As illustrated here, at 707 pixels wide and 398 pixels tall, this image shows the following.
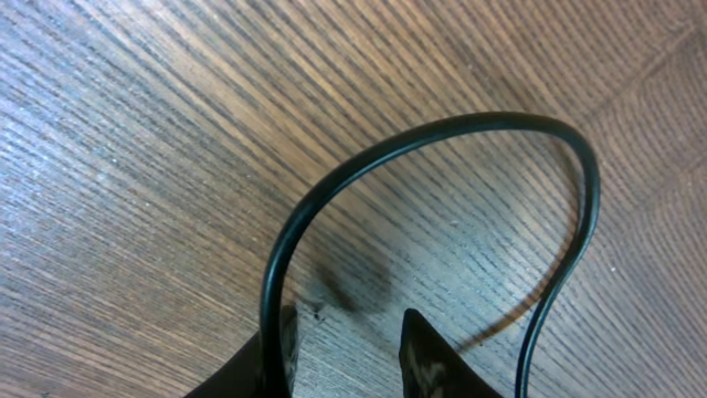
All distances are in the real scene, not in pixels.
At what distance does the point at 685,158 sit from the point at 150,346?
0.537 ft

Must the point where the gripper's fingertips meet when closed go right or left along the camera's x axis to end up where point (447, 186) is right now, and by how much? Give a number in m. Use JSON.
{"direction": "right", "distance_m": 0.026}

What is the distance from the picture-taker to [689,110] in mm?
101

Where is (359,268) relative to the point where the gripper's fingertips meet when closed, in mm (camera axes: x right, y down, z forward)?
(2, -15, 4)

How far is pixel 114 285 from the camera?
8.8cm

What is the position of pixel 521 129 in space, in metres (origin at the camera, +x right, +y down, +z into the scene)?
(0.044, -0.018, 0.093)

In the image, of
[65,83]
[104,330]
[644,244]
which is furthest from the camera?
[644,244]

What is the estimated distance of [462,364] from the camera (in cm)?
6.4

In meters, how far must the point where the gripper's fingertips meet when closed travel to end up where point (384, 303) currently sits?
0.014

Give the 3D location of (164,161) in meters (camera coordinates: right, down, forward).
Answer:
(-0.043, -0.009, 0.081)

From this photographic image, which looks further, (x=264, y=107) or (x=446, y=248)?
(x=446, y=248)

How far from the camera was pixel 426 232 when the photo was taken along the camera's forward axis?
0.099 meters

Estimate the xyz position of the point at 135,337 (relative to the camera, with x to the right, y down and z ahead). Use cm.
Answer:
(-5.8, 3.7, 9.4)

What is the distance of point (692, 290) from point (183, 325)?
0.559 ft

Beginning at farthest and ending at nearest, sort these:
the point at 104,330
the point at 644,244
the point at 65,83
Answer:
the point at 644,244, the point at 104,330, the point at 65,83

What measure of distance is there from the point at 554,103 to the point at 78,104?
0.111m

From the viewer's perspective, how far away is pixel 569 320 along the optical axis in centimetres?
12.2

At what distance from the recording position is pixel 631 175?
105mm

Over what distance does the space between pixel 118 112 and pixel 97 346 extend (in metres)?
0.063

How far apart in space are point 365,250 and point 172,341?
5.8cm

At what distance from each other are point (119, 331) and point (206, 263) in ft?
0.098

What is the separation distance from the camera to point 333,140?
86mm

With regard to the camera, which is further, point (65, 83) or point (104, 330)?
point (104, 330)

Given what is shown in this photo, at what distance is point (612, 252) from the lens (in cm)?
11.5

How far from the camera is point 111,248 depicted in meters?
0.085

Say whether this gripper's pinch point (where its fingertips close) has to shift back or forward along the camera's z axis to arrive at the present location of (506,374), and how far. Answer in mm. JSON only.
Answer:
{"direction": "forward", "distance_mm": 30}

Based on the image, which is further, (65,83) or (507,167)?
(507,167)
